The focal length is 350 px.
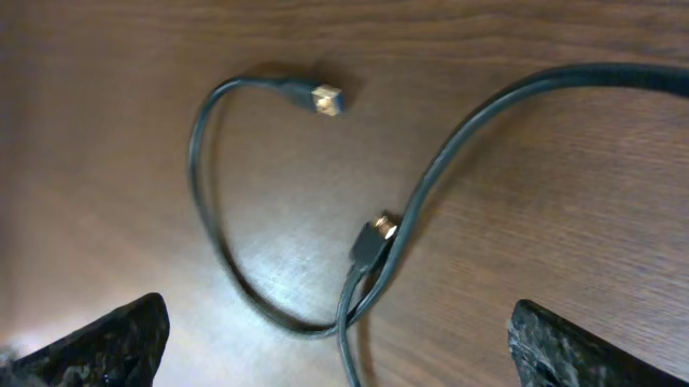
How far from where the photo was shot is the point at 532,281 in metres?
0.136

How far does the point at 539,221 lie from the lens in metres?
0.131

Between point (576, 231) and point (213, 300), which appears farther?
point (213, 300)

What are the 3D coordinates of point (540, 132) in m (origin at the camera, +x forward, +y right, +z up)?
(0.127, 0.073, 0.022)

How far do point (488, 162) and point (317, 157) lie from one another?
0.282ft

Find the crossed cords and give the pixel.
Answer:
(343, 320)

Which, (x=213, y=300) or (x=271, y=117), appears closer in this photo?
(x=271, y=117)

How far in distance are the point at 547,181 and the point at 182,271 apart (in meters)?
0.264

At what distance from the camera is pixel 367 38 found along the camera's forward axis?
159 millimetres

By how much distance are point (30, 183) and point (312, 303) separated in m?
0.484

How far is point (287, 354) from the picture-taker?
0.738ft

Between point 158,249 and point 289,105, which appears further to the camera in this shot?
point 158,249

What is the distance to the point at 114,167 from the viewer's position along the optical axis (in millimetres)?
319

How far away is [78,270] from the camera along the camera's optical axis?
0.414 metres

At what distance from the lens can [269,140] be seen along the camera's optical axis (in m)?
0.204

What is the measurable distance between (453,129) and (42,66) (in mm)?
454

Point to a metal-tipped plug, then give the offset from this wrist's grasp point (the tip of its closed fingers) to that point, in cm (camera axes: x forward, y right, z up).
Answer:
(329, 101), offset (7.0, -0.5, 7.7)

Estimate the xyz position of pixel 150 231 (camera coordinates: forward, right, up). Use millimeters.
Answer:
(300, -165, -34)

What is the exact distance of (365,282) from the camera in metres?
0.180
